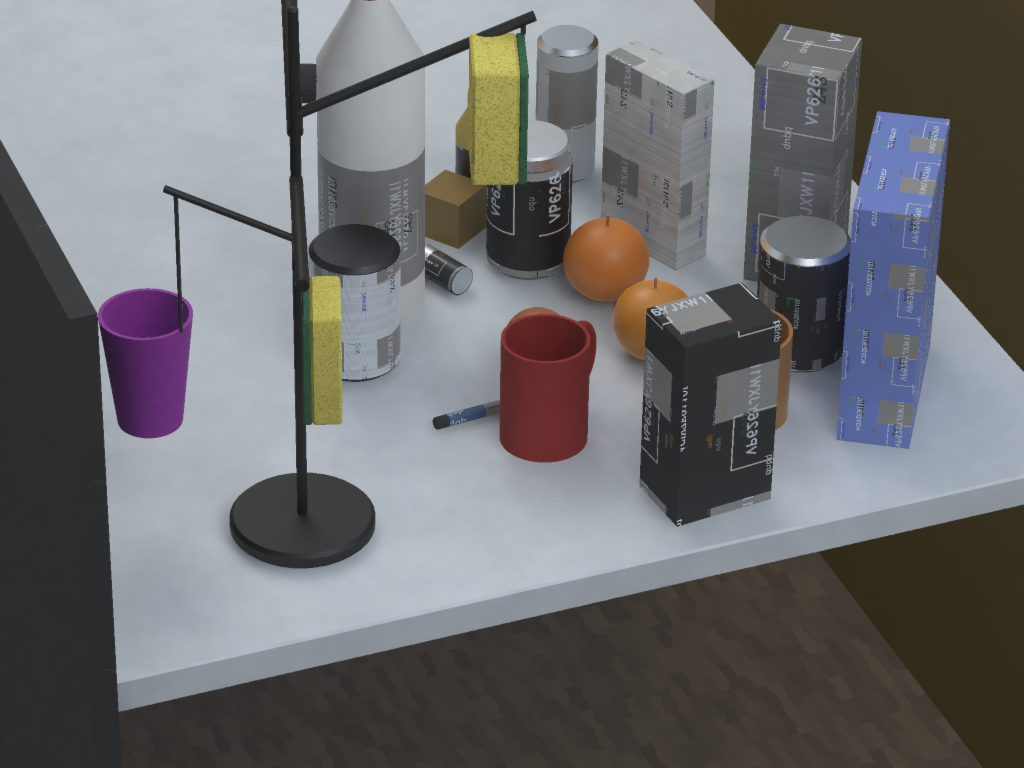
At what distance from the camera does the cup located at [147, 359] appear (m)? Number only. 2.94
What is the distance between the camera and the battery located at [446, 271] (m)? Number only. 3.31
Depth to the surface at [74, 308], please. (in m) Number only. 2.70
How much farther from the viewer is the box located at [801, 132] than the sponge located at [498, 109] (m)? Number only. 0.47
